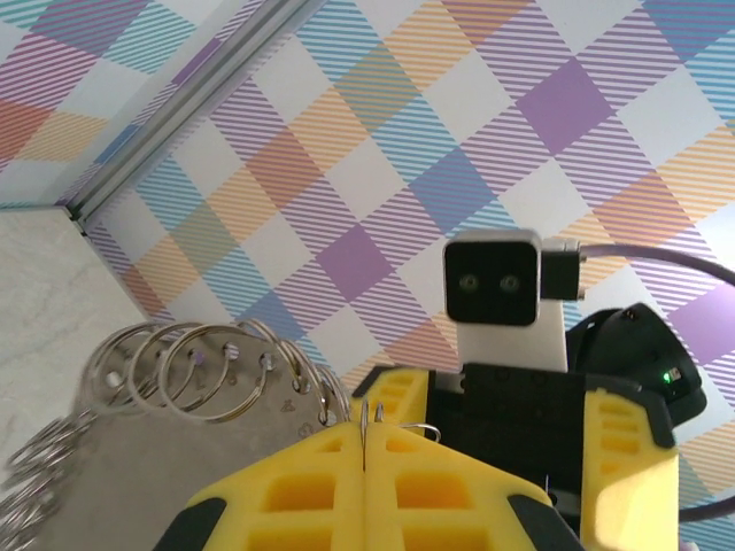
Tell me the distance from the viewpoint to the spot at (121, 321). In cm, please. 63.9 cm
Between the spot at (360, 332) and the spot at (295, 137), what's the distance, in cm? 30.8 cm
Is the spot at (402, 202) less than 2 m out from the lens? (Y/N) Y
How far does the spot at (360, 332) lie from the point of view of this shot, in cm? 70.0 cm
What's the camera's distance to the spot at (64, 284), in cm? 59.7 cm
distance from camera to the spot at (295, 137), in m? 0.659 m
